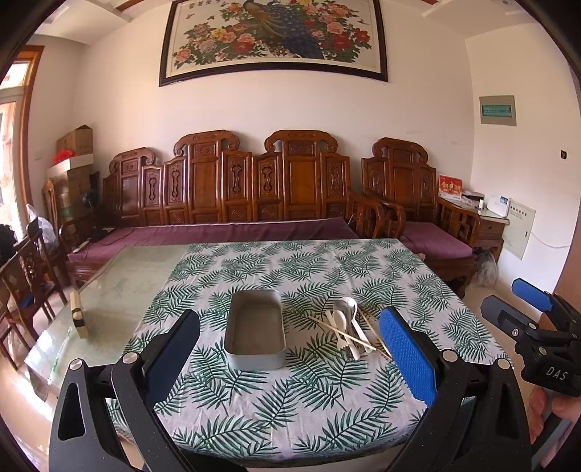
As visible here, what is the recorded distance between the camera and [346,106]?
4.561 ft

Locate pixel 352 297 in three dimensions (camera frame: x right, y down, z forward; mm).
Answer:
(180, 143, 613)

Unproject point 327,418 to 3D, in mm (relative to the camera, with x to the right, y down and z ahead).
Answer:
(64, 293, 295)

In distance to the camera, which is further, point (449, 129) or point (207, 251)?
point (449, 129)

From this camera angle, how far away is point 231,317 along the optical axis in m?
0.497

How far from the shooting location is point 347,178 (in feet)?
5.027

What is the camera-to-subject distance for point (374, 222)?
3.724ft

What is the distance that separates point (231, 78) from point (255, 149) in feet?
2.029

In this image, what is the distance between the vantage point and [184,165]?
1458mm

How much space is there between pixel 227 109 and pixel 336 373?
1685 millimetres

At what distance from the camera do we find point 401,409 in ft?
0.952

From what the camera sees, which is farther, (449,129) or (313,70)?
(449,129)

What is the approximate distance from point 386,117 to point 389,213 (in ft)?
2.909

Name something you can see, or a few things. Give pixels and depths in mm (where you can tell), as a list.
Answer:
- small wooden block [78, 314]
- grey rectangular tin [254, 334]: 486 mm
- glass-topped table [119, 287]
- cloth [320, 276]: 717 mm

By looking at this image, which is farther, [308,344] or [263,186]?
[263,186]

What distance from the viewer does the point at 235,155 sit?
57.64 inches

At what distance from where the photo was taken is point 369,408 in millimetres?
305

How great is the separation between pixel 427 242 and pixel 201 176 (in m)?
1.582
